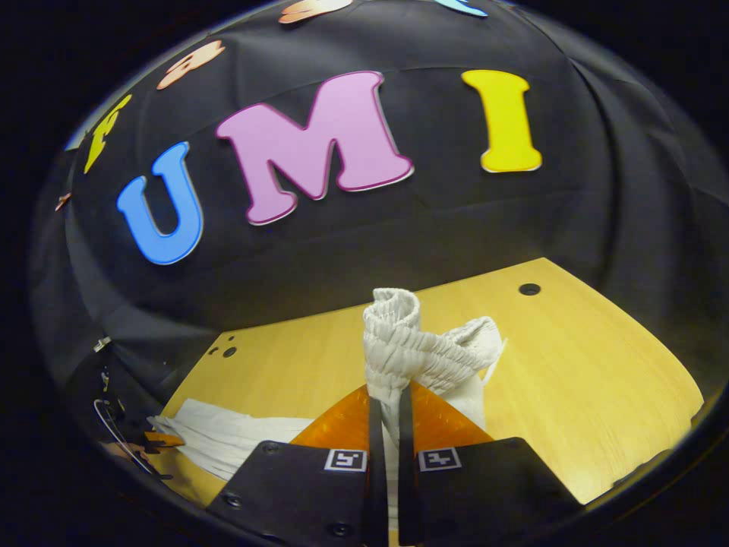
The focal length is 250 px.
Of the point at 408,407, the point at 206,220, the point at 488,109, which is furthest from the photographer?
the point at 206,220

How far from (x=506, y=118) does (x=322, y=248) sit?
0.494 meters

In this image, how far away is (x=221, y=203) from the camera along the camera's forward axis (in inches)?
16.65

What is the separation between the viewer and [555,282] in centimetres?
45.8

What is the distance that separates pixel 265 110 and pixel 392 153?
0.256 m

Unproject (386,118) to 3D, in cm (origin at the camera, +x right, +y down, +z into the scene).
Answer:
(3.1, -30.6, 34.4)

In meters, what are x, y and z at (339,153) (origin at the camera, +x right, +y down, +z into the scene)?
(-0.047, -0.240, 0.379)

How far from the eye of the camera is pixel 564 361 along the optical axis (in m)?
0.268

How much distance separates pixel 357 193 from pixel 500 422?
480 mm

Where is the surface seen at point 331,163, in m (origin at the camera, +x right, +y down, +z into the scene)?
(-0.062, -0.222, 0.392)

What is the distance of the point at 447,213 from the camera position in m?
0.454

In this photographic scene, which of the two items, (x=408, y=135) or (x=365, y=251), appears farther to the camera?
(x=365, y=251)

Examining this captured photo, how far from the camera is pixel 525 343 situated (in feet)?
1.142

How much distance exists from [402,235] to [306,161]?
0.823 ft

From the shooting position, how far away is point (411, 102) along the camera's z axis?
0.325 metres

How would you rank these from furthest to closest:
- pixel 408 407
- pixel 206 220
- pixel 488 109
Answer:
pixel 206 220, pixel 488 109, pixel 408 407

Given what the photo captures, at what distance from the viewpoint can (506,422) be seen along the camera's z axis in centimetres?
22.5

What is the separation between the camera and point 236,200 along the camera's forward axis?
1.393ft

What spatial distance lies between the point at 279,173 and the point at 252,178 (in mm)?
55

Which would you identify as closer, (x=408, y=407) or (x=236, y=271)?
(x=408, y=407)

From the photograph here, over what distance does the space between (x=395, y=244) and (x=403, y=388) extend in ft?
1.321

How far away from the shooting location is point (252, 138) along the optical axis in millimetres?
350
